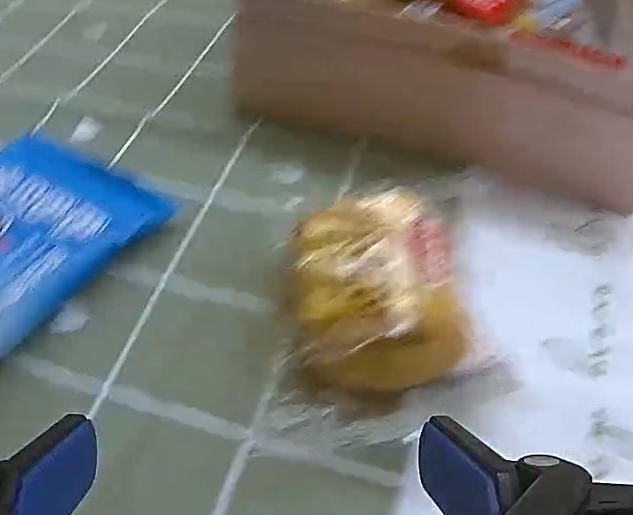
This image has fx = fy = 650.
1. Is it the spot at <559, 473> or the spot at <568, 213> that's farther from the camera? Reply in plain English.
The spot at <568, 213> sits farther back.
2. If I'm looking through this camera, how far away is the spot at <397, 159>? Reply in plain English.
Estimated at 293 millimeters.
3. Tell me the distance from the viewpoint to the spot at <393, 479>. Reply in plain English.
Roughly 191 millimeters.
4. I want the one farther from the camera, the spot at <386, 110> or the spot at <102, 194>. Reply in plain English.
The spot at <386, 110>.
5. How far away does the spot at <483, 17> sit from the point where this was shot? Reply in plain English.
I'd say 286 millimeters.
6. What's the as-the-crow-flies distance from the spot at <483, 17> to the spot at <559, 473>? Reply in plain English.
About 245 millimeters, straight-line.
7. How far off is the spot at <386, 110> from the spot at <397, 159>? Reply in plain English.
Best guess: 22 millimeters.
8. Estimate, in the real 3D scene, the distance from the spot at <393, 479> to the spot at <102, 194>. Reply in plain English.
About 150 millimeters apart.
